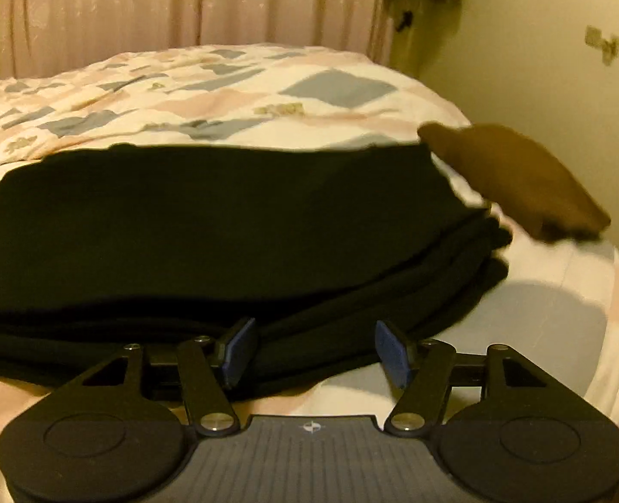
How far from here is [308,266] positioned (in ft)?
0.550

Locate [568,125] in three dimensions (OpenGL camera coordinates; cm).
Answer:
(109.0, 54.1, -95.5)

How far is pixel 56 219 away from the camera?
180mm

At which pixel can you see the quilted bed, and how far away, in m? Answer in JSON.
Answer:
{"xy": [273, 92], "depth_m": 0.515}

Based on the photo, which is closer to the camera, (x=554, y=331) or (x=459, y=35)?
(x=554, y=331)

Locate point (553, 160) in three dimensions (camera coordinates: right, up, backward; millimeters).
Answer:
(367, 139, -367)

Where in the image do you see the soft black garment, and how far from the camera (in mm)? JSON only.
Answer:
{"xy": [213, 230], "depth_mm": 186}

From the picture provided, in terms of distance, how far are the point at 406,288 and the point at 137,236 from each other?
0.520 feet

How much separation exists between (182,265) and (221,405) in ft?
0.356

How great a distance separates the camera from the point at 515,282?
7.74 inches

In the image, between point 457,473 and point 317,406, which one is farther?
point 317,406

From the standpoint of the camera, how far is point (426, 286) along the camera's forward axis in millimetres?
169

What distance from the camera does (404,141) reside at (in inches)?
16.28

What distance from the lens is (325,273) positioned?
165mm

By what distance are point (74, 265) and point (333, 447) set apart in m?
0.169

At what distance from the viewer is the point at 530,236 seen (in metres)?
0.266

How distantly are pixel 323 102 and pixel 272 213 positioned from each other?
1.221ft

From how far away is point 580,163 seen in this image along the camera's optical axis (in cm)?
93.6

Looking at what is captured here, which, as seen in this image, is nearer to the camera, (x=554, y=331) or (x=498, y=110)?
(x=554, y=331)
